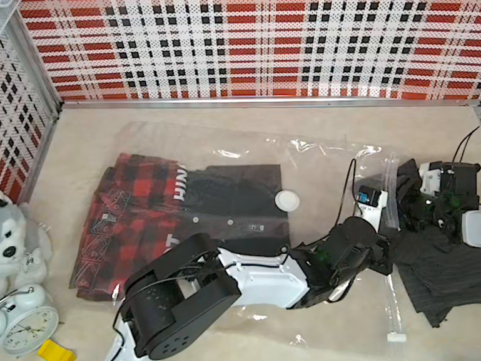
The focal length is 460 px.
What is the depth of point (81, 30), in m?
1.112
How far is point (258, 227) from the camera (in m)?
0.973
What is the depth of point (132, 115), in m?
1.233
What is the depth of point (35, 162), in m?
1.176
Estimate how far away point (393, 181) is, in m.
0.941
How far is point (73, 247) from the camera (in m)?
0.957
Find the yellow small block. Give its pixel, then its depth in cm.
(64, 358), 80.8 cm
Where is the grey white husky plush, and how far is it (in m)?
(5, 249), 0.785 m
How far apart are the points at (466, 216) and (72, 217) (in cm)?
79.1
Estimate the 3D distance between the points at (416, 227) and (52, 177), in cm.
83.8
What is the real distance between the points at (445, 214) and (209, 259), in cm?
46.2
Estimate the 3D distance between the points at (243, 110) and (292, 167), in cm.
24.2
